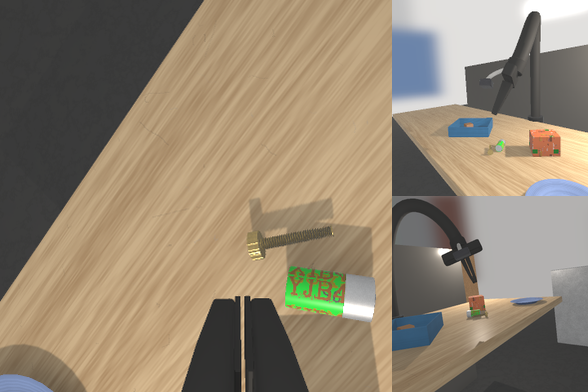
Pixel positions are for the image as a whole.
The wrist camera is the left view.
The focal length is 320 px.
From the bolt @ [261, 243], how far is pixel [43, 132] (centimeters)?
roughly 119.0cm
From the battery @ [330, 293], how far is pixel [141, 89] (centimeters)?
roughly 100.9cm
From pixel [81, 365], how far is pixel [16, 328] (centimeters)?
roughly 7.4cm
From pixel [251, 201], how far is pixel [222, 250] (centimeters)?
roughly 4.1cm
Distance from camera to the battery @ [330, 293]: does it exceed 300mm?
nope
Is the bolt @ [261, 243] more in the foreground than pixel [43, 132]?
yep
